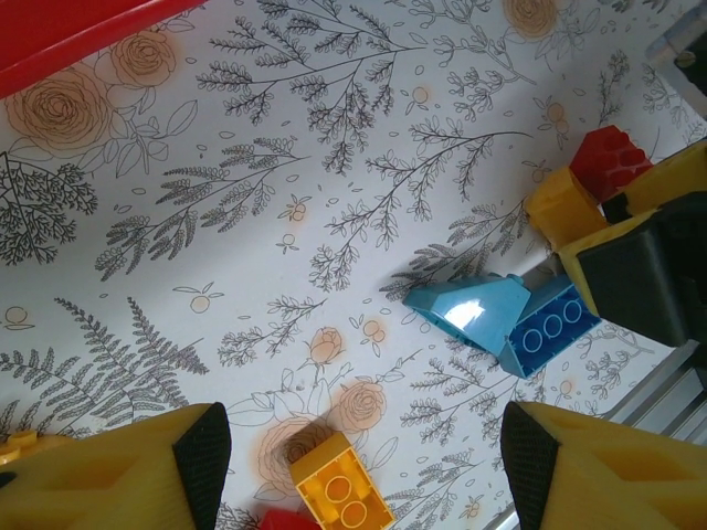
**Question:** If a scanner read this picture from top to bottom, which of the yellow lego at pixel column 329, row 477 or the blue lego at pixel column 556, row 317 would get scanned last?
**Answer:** the yellow lego

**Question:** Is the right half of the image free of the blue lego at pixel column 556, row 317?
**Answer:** no

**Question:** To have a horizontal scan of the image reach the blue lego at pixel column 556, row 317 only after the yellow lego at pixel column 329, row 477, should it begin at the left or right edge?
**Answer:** left

